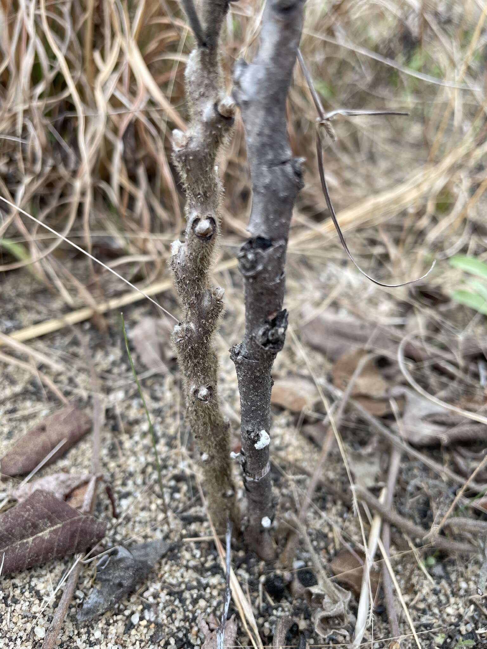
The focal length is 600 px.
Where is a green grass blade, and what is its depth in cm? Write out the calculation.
Position in the image: (147, 416)
Edges: (120, 313), (167, 520)
Span in the image = √((167 - 120)² + (520 - 313)²) = 212 px
Actual span ≈ 6.4 cm
Depth = focal length × actual span / span in the image = 600 × 6.4 / 212 = 18.1 cm
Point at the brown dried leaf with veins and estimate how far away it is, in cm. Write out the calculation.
Position in the image: (121, 575)
Edges: (77, 618), (161, 538)
Span in the image = √((161 - 77)² + (618 - 538)²) = 116 px
Actual span ≈ 3.4 cm
Depth = focal length × actual span / span in the image = 600 × 3.4 / 116 = 17.6 cm
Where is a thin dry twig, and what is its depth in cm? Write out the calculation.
Position in the image: (321, 167)
Edges: (299, 52), (379, 284)
Span in the image = √((379 - 299)² + (284 - 52)²) = 245 px
Actual span ≈ 5.7 cm
Depth = focal length × actual span / span in the image = 600 × 5.7 / 245 = 14.0 cm
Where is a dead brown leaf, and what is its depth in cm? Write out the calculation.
Position in the image: (344, 335)
Edges: (301, 328), (397, 344)
Span in the image = √((397 - 301)² + (344 - 328)²) = 97 px
Actual span ≈ 4.3 cm
Depth = focal length × actual span / span in the image = 600 × 4.3 / 97 = 26.6 cm
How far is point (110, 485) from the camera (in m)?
0.199
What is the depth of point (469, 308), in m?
0.293
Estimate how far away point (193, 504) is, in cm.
20.0
